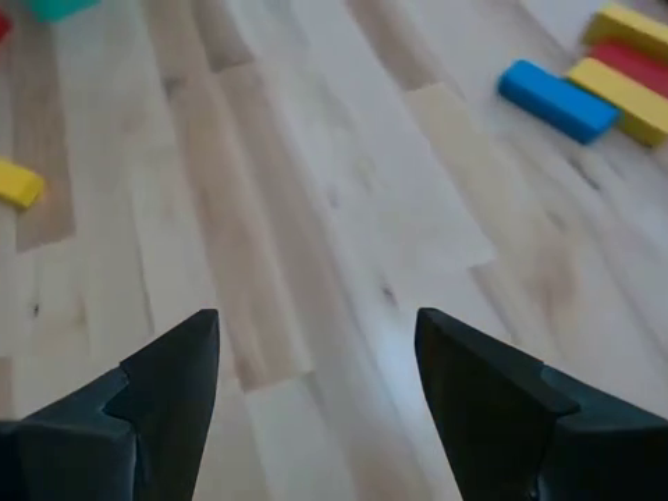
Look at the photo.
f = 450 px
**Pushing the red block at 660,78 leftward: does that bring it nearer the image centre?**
yes

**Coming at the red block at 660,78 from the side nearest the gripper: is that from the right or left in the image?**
left

